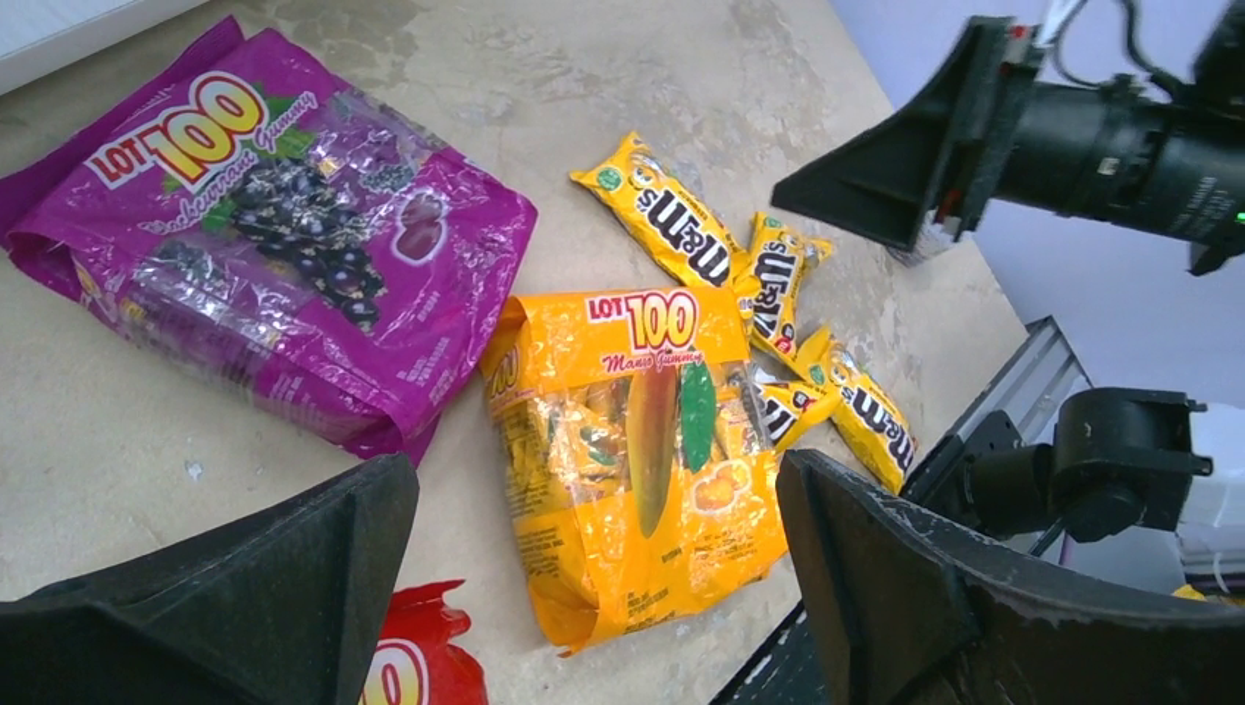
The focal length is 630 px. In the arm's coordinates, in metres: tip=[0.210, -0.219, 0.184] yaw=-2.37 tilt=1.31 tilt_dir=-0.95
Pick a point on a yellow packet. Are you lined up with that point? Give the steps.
Yellow packet: at (624, 407)
Where the gripper would land if it went straight down: (420, 553)
Gap right in the image ≈ 0.068 m
Gap up in the image ≈ 0.062 m
Image right, in the arm's axes = (cos(yaw), sin(yaw)) = (cos(-2.37), sin(-2.37)) = (-0.717, -0.697)
Image up, in the arm's axes = (-sin(yaw), cos(yaw)) = (0.697, -0.717)
Move = gap right × image right + gap up × image up = 0.068 × (-0.717, -0.697) + 0.062 × (0.697, -0.717) = (-0.006, -0.092) m
New position = tip + move = (0.210, -0.219) + (-0.006, -0.092) = (0.204, -0.311) m
Distance to move = √((-0.006)² + (-0.092)²) = 0.092 m
Lined up (within 0.02 m)? 0.092 ≥ 0.02, so no
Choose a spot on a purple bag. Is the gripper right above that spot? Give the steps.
Purple bag: at (273, 234)
Where the gripper would land if it went straight down: (420, 553)
Gap right in the image ≈ -0.086 m
Gap up in the image ≈ 0.111 m
Image right, in the arm's axes = (cos(yaw), sin(yaw)) = (cos(-2.37), sin(-2.37)) = (-0.717, -0.697)
Image up, in the arm's axes = (-sin(yaw), cos(yaw)) = (0.697, -0.717)
Move = gap right × image right + gap up × image up = -0.086 × (-0.717, -0.697) + 0.111 × (0.697, -0.717) = (0.139, -0.020) m
New position = tip + move = (0.210, -0.219) + (0.139, -0.020) = (0.349, -0.239) m
Distance to move = √(0.139² + (-0.020)²) = 0.140 m
Lined up (within 0.02 m)? 0.140 ≥ 0.02, so no
